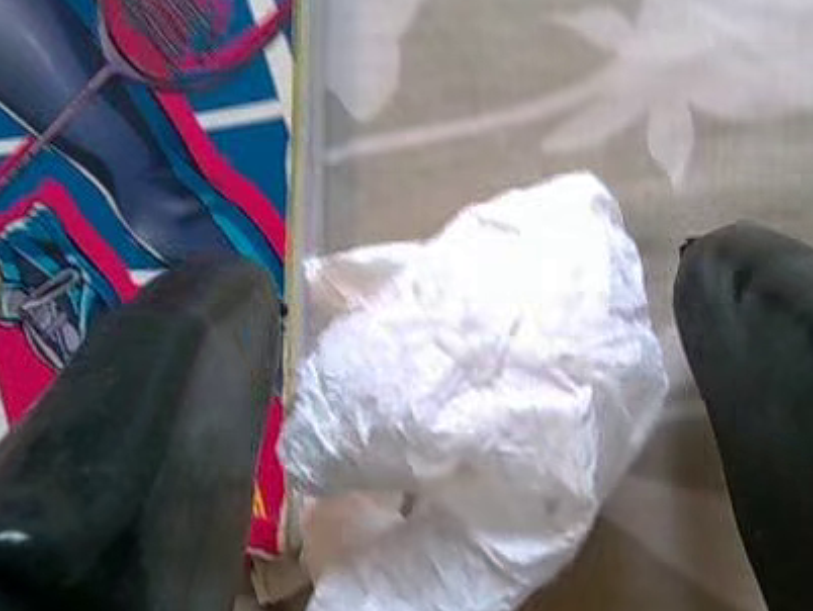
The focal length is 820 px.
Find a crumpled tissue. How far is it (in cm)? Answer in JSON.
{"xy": [468, 423], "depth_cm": 8.7}
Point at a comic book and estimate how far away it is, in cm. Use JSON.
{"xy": [55, 181], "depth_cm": 13.3}
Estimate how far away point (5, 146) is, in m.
0.14
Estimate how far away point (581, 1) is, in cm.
12.0
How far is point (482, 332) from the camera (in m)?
0.09
